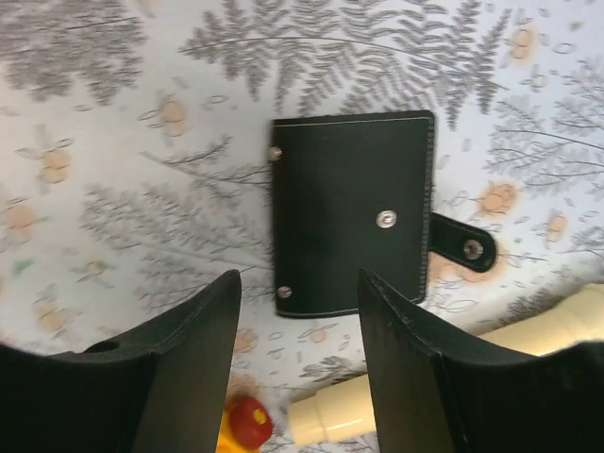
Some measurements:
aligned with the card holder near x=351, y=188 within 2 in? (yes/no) yes
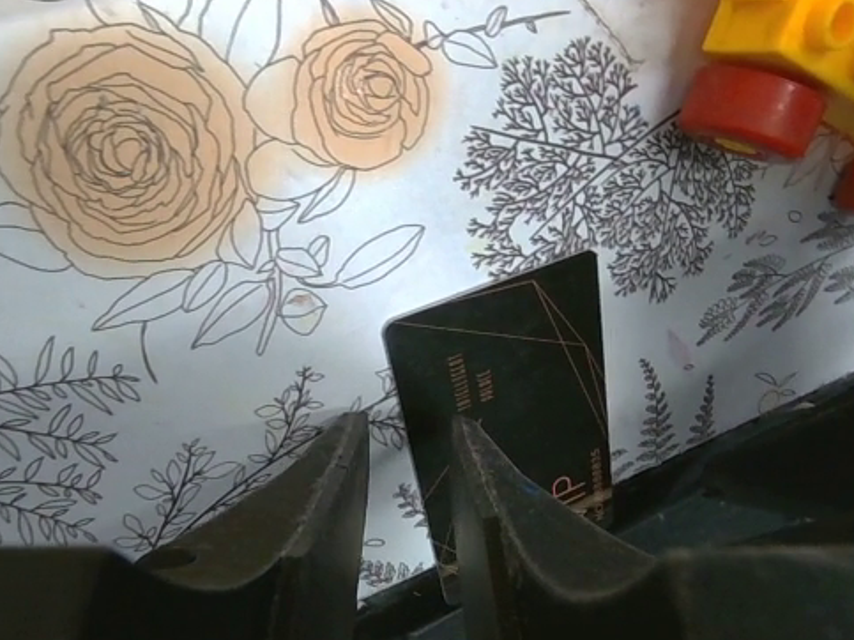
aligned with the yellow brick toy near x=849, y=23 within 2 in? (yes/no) no
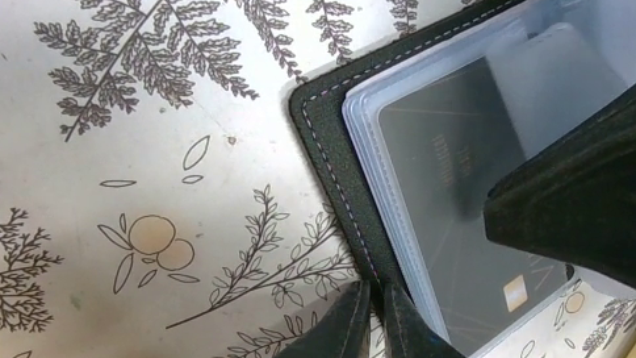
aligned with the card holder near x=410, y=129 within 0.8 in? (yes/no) no
